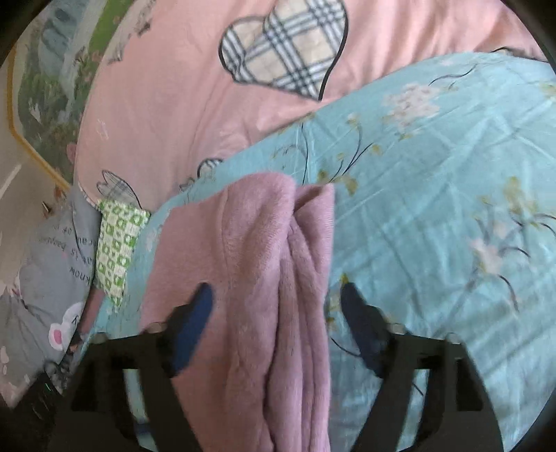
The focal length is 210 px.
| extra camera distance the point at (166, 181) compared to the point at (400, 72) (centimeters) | 25 |
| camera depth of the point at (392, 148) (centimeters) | 16 |
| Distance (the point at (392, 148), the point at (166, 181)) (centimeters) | 45 |
